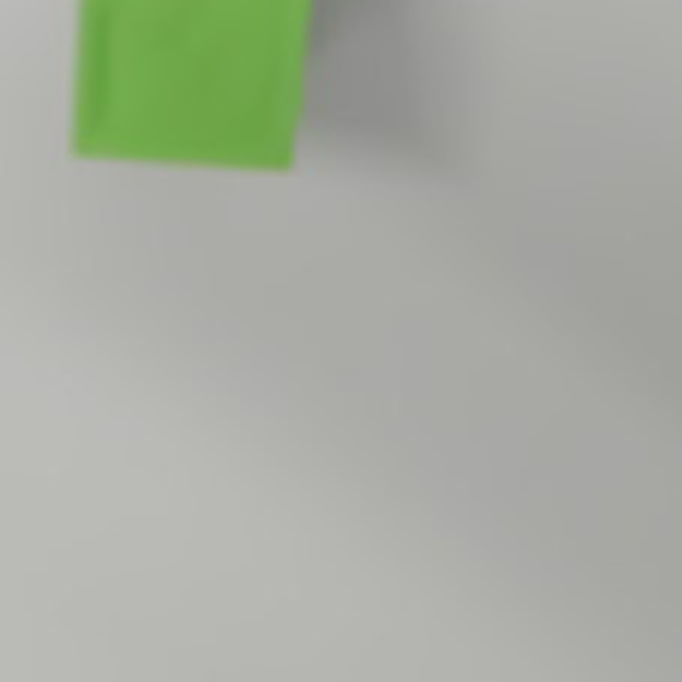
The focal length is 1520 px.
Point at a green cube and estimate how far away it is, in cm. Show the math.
Location: (196, 13)
Opposite edges: (82, 27), (304, 43)
Apparent size = √((304 - 82)² + (43 - 27)²) = 223 px
Real size ≈ 5.2 cm
Depth = focal length · real size / apparent size = 1520 · 5.2 / 223 = 35.4 cm
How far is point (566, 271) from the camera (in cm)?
47.9
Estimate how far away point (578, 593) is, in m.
0.511
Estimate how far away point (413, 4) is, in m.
0.456
